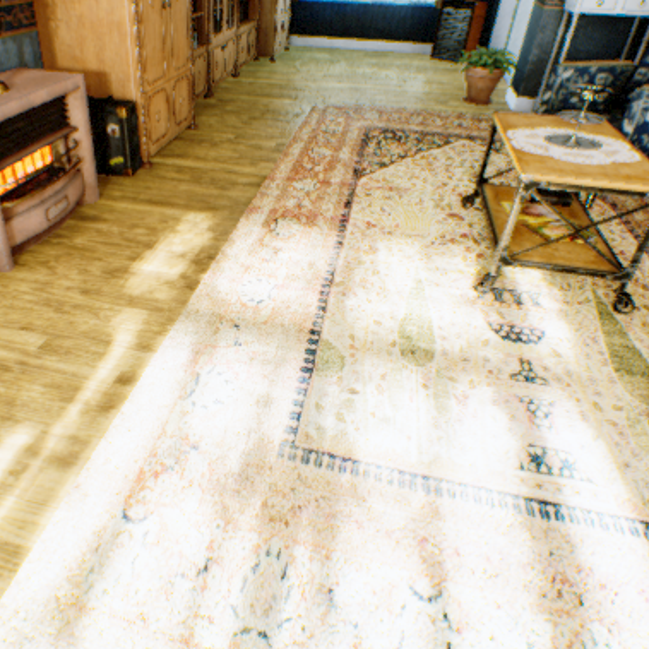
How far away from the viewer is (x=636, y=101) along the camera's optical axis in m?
4.08

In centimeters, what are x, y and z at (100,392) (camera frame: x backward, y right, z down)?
(-232, -101, 31)

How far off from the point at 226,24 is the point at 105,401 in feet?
23.1

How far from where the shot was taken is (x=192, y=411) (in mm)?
2252

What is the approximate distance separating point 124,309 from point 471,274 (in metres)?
2.09

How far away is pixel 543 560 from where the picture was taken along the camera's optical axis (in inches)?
75.4

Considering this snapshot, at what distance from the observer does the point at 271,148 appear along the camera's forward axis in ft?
17.7

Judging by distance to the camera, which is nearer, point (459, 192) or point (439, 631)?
point (439, 631)

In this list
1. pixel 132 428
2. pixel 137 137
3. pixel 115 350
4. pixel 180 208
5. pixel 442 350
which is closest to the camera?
pixel 132 428

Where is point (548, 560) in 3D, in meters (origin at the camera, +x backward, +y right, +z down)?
(-1.92, 0.71, 0.77)

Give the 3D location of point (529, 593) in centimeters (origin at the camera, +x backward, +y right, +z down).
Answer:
(-182, 62, 83)

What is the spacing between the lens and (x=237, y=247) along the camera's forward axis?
11.6 feet

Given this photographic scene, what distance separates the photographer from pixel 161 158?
491 centimetres

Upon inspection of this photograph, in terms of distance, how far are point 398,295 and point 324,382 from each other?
0.93m

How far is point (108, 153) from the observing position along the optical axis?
14.1 ft

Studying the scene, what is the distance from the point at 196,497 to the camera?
1.91 m

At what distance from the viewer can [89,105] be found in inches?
162

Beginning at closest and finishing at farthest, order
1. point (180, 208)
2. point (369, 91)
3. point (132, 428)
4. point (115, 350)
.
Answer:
point (132, 428) < point (115, 350) < point (180, 208) < point (369, 91)

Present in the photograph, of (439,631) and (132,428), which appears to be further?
(132,428)

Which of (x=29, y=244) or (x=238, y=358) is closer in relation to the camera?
(x=238, y=358)

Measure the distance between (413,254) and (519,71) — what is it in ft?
16.0

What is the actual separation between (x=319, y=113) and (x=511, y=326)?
173 inches

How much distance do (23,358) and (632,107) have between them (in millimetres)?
4196
